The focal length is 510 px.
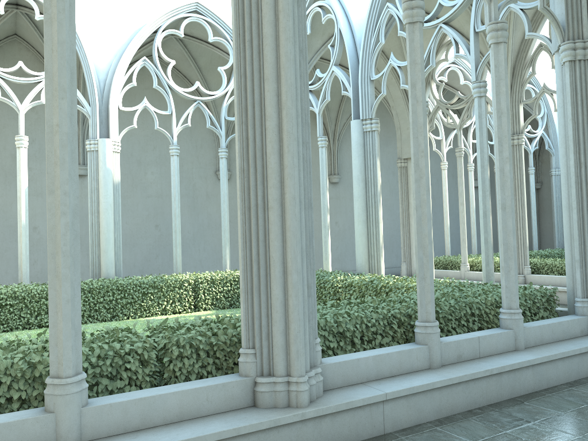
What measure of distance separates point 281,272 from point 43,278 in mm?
12892

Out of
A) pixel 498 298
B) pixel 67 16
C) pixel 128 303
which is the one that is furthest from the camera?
pixel 128 303

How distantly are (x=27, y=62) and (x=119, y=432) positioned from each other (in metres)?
14.4

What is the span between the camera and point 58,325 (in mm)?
3416

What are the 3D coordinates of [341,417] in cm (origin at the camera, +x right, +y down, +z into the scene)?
(39, 159, 410)

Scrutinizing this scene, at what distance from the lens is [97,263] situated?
11449 mm

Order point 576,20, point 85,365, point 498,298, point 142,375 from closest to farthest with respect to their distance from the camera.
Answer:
point 85,365
point 142,375
point 498,298
point 576,20

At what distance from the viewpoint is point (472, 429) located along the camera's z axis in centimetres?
433

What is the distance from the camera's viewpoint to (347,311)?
5.17m

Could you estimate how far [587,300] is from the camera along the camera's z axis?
20.9ft

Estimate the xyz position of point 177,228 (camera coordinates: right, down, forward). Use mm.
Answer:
(-2842, 189, 12444)

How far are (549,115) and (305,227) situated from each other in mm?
19083

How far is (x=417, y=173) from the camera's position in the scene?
5113 millimetres

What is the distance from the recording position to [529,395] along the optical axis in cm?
517

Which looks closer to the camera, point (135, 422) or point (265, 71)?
point (135, 422)

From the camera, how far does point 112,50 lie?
12468 mm

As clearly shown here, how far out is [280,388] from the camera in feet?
13.1

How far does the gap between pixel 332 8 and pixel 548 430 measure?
9.77m

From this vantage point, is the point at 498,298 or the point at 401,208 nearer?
the point at 498,298

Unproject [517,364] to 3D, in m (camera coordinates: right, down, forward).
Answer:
(2.24, 1.44, 5.11)

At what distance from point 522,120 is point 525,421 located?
10002 millimetres

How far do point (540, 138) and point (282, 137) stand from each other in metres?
25.2

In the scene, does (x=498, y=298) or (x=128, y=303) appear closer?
(x=498, y=298)
